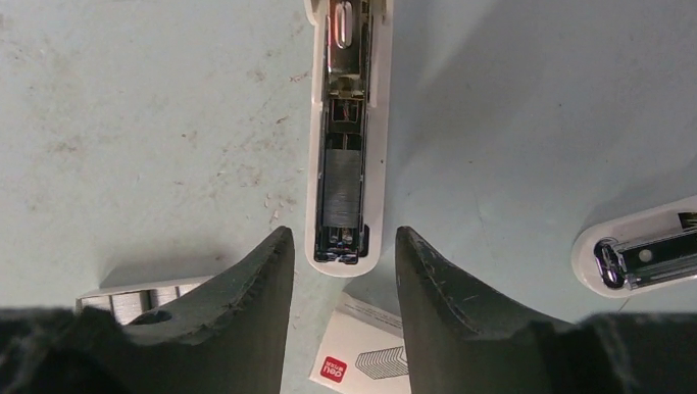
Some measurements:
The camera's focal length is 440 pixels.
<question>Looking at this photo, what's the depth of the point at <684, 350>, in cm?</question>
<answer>Approximately 3.3 cm.</answer>
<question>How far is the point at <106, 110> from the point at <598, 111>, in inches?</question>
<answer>Around 7.8 in, point to point.</answer>
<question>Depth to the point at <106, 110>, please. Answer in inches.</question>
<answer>7.2 in or so.</answer>
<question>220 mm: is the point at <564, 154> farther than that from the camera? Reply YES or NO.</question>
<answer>NO.</answer>
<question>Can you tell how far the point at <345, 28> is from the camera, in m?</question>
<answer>Roughly 0.136 m.</answer>
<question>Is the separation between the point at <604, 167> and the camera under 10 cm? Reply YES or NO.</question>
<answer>NO.</answer>
